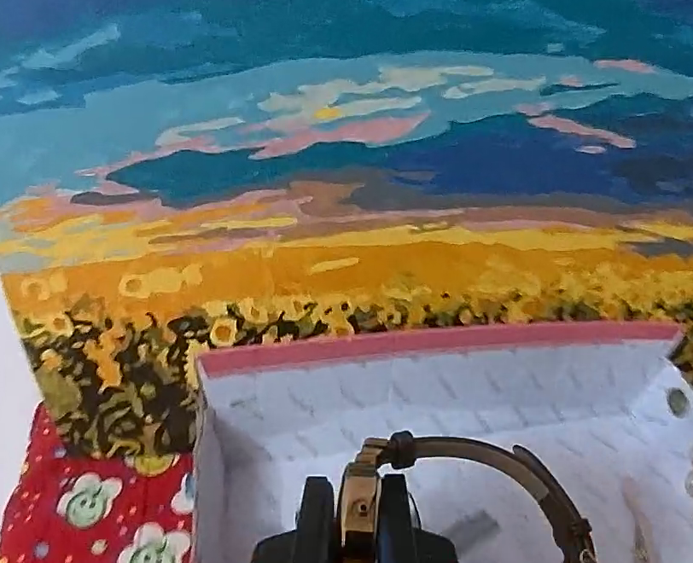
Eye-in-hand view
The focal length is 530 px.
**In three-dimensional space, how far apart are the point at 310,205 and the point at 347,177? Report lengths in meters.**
The distance is about 0.021 meters.

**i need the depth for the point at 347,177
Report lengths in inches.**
9.0 inches, roughly.

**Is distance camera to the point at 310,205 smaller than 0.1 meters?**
no

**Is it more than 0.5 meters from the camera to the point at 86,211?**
no

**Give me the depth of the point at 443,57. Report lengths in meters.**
Roughly 0.209 meters from the viewpoint.

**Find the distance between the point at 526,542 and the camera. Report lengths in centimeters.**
23.6 centimeters, roughly.

